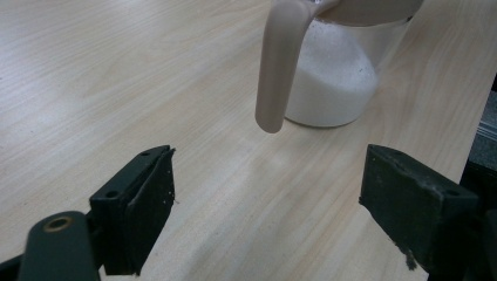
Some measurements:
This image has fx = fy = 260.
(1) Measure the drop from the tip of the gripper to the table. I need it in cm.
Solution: Approx. 4 cm.
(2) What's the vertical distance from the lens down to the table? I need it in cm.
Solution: Approx. 13 cm.
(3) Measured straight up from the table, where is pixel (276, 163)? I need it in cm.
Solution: Approx. 0 cm.
